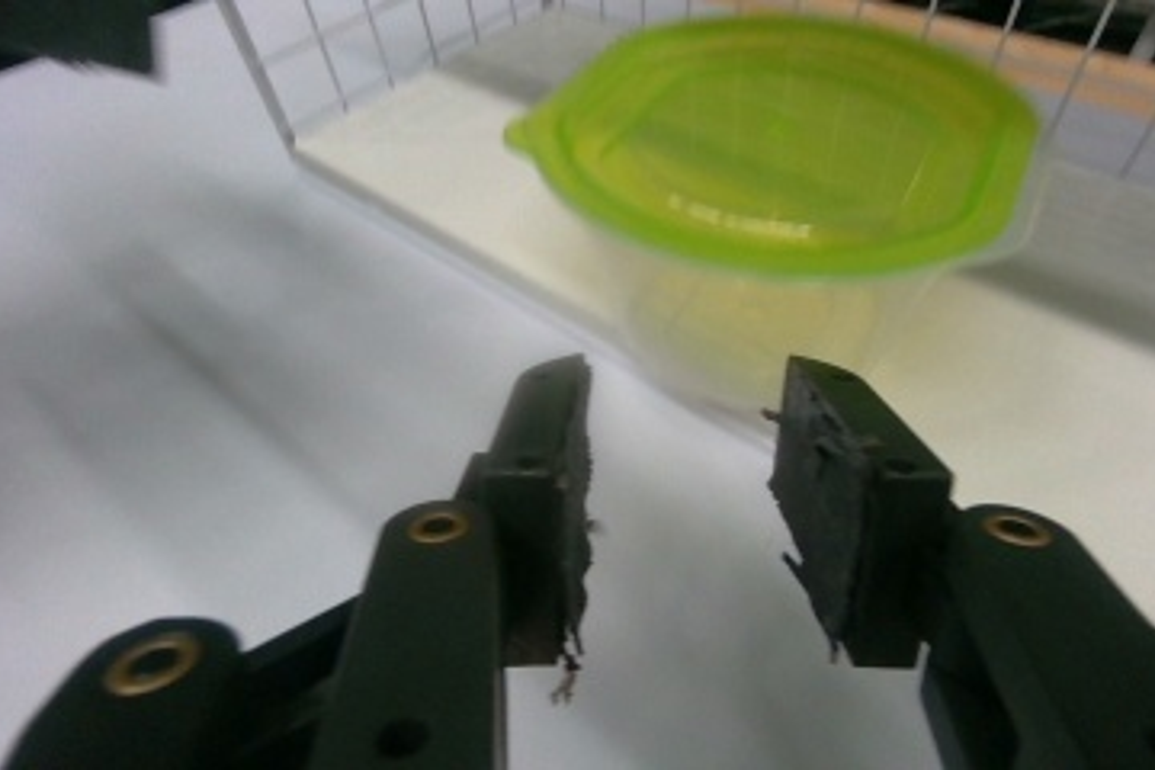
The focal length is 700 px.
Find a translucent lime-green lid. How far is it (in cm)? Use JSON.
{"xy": [726, 136], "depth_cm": 17.5}
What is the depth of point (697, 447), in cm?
19.1
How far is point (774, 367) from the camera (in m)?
0.190
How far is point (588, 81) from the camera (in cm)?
17.1
